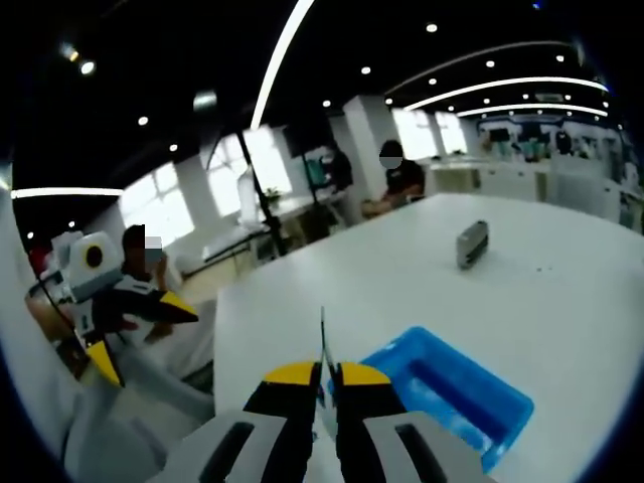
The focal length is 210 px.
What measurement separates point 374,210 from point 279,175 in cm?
258.9

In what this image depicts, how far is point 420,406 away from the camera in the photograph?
167 millimetres

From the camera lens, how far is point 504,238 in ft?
1.321

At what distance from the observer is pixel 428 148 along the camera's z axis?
14.598 feet

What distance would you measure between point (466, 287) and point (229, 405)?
1.395 ft

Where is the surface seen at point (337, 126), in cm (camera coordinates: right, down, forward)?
(27.8, -285.1, 404.5)

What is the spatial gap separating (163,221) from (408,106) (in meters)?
6.091

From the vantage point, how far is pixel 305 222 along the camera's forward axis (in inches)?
105.30

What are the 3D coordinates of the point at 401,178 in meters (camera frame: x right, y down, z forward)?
(0.789, -0.797, 1.981)

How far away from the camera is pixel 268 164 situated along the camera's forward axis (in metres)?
3.843

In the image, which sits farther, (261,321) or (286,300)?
(286,300)

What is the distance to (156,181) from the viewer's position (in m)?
3.029

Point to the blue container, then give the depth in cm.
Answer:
(455,391), 16.0 cm

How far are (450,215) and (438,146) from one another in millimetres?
5412

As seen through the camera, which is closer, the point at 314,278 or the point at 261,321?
the point at 261,321

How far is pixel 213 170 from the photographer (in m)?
3.474

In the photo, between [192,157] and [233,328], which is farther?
[192,157]

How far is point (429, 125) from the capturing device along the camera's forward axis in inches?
170.39
